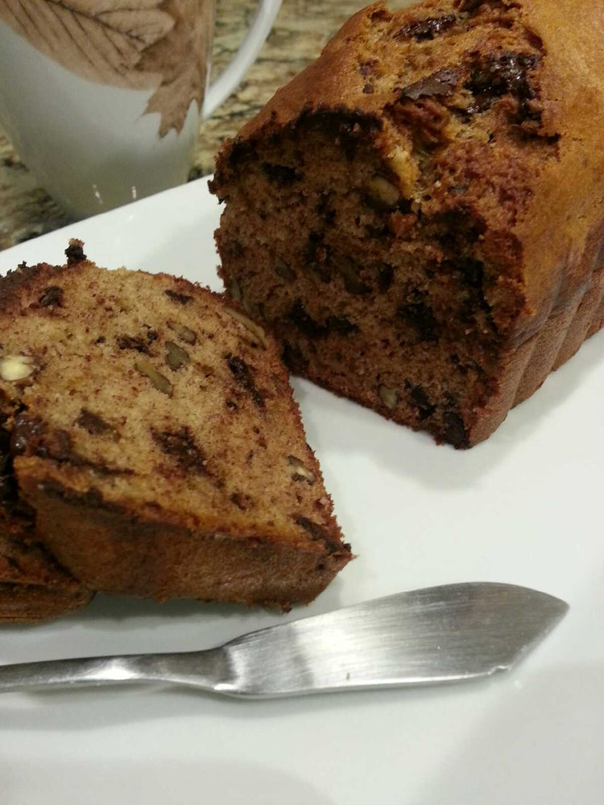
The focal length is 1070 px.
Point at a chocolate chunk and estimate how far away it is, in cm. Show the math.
Position in the image: (52, 445)
Edges: (14, 429), (131, 474)
Apparent size = √((131 − 14)² + (474 − 429)²) = 125 px
Physical size ≈ 3.0 cm
Distance = focal length × physical size / apparent size = 1070 × 3.0 / 125 = 25.7 cm
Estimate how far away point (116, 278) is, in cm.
32.1
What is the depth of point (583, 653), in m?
0.276
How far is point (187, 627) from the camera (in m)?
0.279
